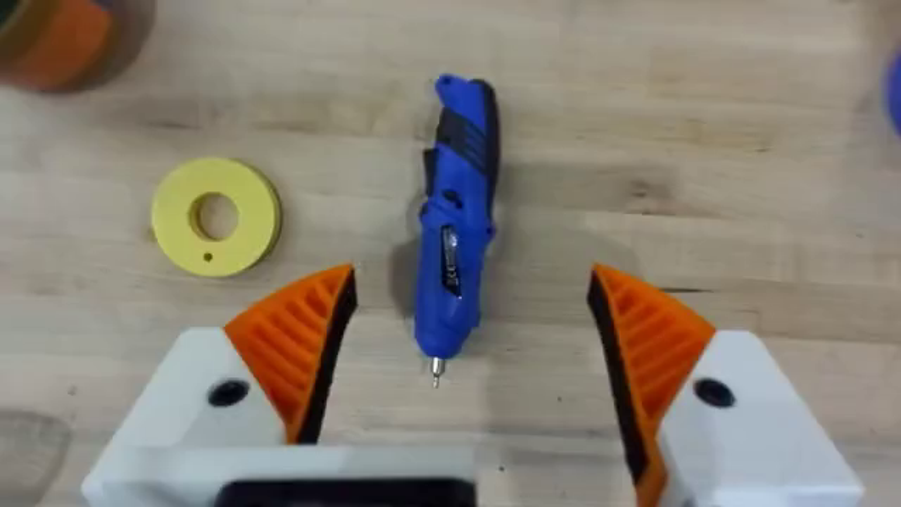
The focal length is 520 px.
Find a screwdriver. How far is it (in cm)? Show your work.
Position in the image: (458, 224)
Edge pixels: (444, 359), (468, 79)
Size in pixels = √((468 - 444)² + (359 - 79)²) = 281 px
Physical size ≈ 20.0 cm
Depth = focal length × physical size / size in pixels = 520 × 20.0 / 281 = 37.0 cm
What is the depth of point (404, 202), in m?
0.40
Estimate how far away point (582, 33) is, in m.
0.40
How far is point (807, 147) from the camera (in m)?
0.41
